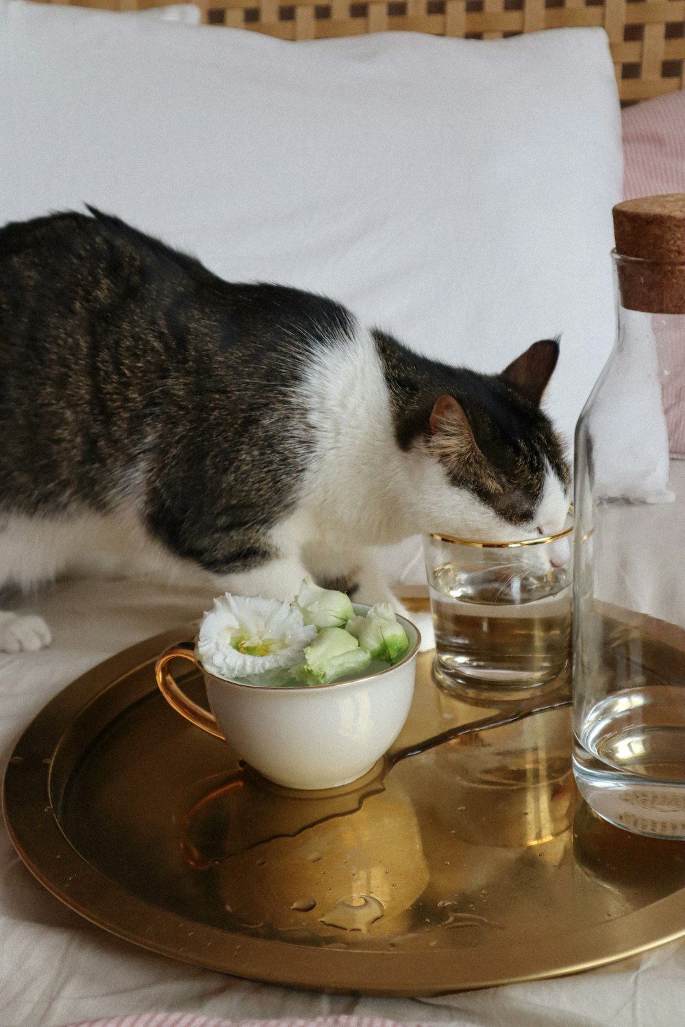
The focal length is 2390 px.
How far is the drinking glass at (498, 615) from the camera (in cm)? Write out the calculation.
Endpoints: (498, 543), (498, 701)
Actual size ≈ 8.4 cm
Size in the image = 701 − 543 = 158 px
Depth = focal length × actual size / size in the image = 2390 × 8.4 / 158 = 127.1 cm
